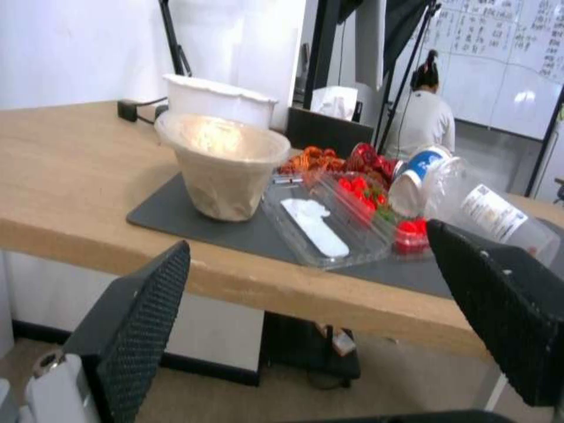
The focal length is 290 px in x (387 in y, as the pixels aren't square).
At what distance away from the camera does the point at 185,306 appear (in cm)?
101.2

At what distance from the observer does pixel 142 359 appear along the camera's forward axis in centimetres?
7.9

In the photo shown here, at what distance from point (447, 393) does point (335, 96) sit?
1147 millimetres

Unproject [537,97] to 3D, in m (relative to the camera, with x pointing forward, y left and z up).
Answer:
(2.470, -2.210, 0.783)

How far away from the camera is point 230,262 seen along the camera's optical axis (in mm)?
245

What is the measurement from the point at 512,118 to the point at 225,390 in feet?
9.58

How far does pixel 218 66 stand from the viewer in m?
0.80

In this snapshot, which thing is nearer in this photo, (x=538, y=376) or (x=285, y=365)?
(x=538, y=376)

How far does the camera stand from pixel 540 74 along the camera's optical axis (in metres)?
2.42

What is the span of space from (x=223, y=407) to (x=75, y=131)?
81.7cm

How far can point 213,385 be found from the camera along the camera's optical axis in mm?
1057

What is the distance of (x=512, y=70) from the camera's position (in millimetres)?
2409

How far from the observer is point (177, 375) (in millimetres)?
1052

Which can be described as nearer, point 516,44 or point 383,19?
point 383,19

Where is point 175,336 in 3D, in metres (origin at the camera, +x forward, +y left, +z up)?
(1.044, 0.400, -0.334)

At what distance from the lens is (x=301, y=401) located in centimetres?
108.3

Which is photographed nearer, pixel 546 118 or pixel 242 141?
pixel 242 141

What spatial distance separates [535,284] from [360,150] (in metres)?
0.57

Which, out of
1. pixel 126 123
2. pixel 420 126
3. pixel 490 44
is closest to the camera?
pixel 126 123

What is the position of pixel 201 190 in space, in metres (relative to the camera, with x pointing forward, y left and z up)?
(0.270, 0.078, 0.018)

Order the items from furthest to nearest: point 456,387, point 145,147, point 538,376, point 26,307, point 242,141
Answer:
point 456,387, point 26,307, point 145,147, point 242,141, point 538,376

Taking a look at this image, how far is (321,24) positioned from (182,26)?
45.5 centimetres

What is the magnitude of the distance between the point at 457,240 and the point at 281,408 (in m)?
1.08
